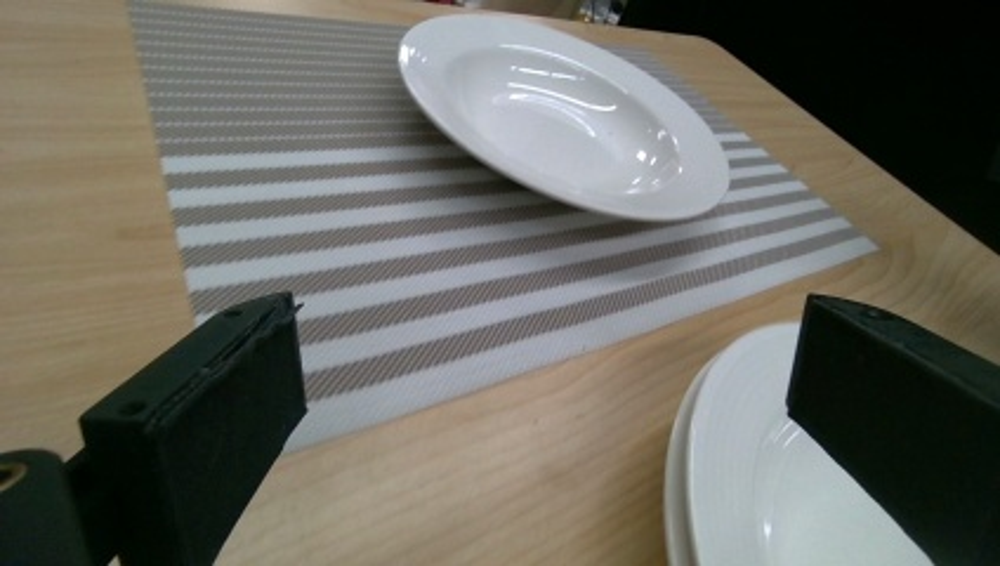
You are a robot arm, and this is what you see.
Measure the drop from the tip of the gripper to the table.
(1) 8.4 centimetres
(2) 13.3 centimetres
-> (1) 8.4 centimetres
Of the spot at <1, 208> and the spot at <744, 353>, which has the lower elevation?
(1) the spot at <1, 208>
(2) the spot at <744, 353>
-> (1) the spot at <1, 208>
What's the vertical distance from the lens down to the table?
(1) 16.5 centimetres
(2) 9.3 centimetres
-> (1) 16.5 centimetres
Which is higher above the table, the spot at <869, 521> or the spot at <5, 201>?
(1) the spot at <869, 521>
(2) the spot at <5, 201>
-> (1) the spot at <869, 521>
